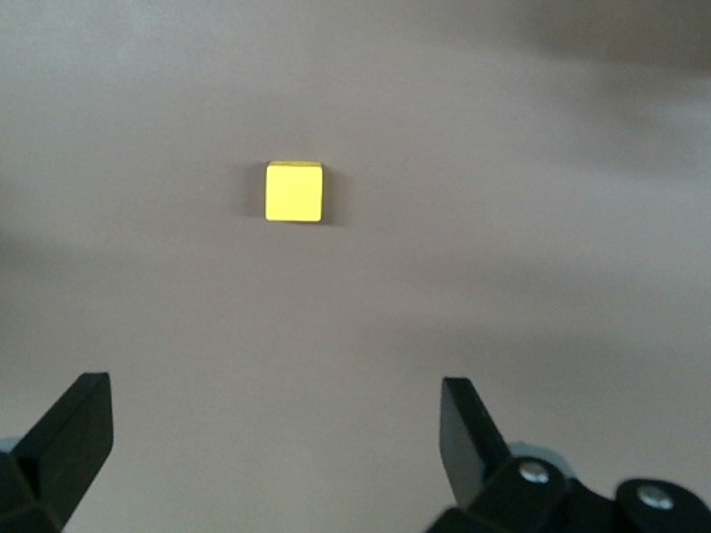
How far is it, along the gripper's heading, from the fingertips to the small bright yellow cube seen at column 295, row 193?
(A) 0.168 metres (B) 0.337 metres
B
